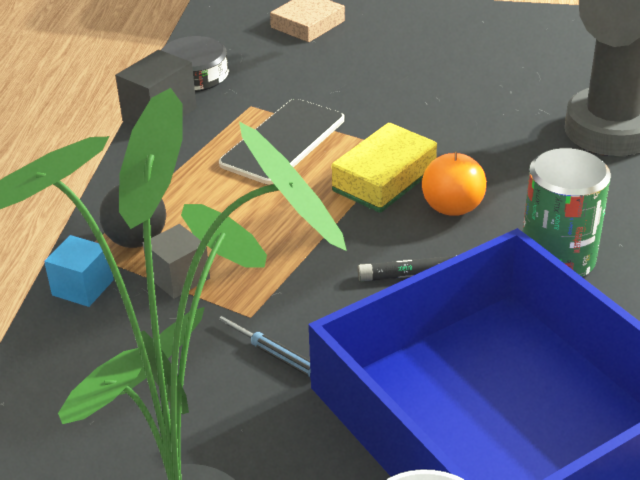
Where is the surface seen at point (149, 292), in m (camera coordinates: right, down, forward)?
(-0.099, 0.031, 0.655)

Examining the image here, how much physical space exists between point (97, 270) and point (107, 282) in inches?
1.04

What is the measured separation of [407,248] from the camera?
113.5 centimetres

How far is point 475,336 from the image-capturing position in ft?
3.374

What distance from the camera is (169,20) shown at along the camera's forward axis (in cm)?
283.4

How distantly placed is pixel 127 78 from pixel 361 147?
0.944 ft

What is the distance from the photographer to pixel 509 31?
148.2 centimetres

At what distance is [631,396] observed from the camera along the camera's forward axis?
3.168ft

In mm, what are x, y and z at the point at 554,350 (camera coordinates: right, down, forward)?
(210, 99, 1012)

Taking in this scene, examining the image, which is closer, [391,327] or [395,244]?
[391,327]

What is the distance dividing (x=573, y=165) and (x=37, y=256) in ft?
4.304

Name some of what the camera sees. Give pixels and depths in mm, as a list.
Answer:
- block [154, 82]: 1279 mm
- can [567, 206]: 1029 mm

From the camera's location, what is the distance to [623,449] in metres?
0.836

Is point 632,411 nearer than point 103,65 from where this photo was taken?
Yes

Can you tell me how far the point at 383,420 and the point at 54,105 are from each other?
182.6 cm

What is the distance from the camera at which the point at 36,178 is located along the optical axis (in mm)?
597

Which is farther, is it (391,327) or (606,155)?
(606,155)

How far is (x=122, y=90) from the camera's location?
130.2cm
